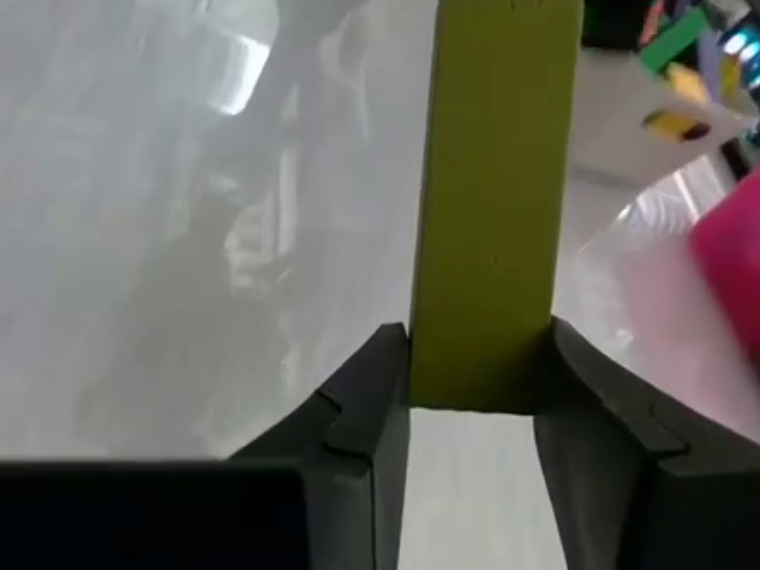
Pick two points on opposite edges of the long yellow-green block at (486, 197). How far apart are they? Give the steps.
Real size ≈ 2.4 cm
Edges: (420, 192), (562, 204)
Apparent size = √((562 − 420)² + (204 − 192)²) = 143 px
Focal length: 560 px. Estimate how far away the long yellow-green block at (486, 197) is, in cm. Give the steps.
Distance from the camera = focal length × real size ÷ apparent size = 560 × 2.4 ÷ 143 = 9.4 cm
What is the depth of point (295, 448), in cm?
6.1
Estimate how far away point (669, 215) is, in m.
0.418
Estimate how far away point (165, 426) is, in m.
0.170
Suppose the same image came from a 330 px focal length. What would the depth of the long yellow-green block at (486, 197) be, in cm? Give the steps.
Distance from the camera = focal length × real size ÷ apparent size = 330 × 2.4 ÷ 143 = 5.5 cm
